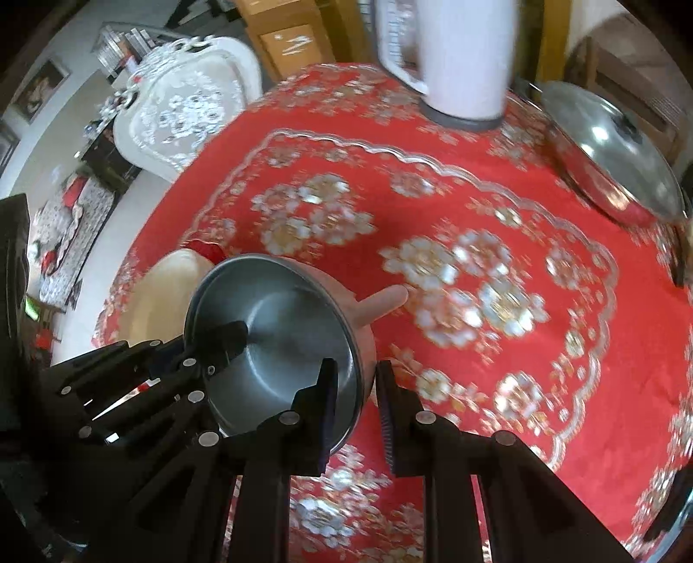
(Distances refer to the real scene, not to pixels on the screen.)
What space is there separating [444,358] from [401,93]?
0.439 m

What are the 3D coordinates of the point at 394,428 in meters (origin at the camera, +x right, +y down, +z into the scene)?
(0.013, 0.042, 0.077)

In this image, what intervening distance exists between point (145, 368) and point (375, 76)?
596mm

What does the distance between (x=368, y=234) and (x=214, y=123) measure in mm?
745

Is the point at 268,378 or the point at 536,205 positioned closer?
the point at 268,378

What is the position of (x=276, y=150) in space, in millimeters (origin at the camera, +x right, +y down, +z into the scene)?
(-124, -236, 369)

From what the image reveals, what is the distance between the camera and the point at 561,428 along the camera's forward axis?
0.176 m

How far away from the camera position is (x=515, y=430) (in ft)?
0.621

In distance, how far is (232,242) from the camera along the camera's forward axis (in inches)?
12.66

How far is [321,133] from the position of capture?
36.0 centimetres

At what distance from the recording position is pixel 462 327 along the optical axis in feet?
0.757

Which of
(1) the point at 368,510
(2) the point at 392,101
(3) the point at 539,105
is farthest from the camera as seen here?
(2) the point at 392,101

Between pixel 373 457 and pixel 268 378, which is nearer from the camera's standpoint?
pixel 268 378

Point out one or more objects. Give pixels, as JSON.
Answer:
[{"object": "short stub handle", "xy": [380, 303]}]

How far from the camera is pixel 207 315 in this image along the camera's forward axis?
0.132 m

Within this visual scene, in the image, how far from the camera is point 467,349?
224 millimetres

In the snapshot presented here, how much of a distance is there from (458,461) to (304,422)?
49 millimetres

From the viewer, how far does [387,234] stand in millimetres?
276
